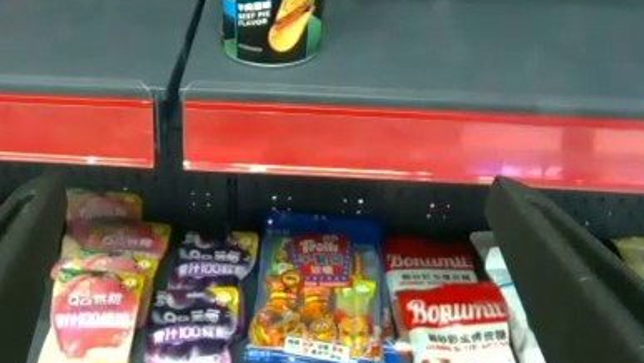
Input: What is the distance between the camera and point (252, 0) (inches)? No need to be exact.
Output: 13
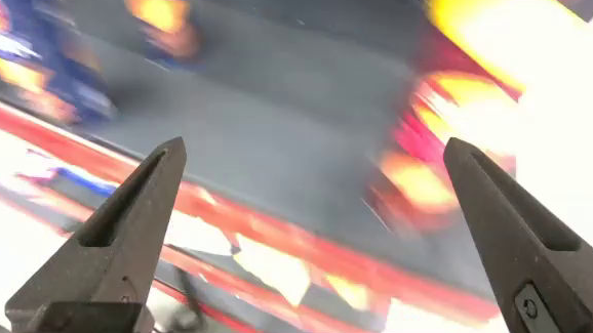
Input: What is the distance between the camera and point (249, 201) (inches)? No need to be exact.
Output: 13
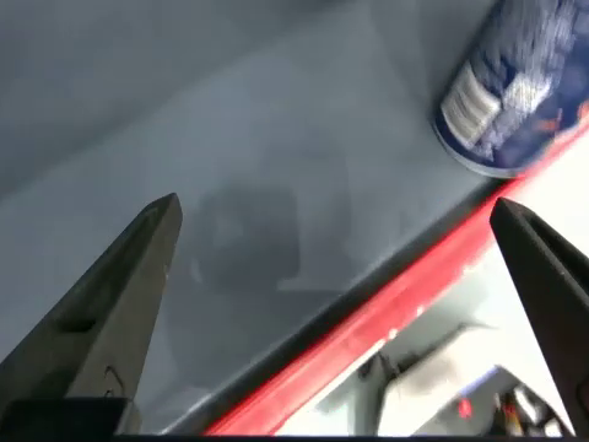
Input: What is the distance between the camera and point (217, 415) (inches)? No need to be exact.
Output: 7
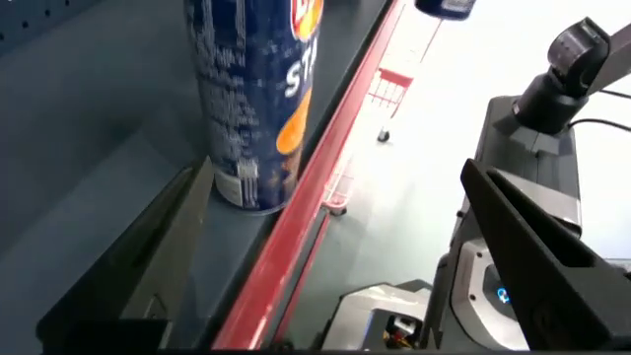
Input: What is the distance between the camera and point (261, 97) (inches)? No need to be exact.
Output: 6
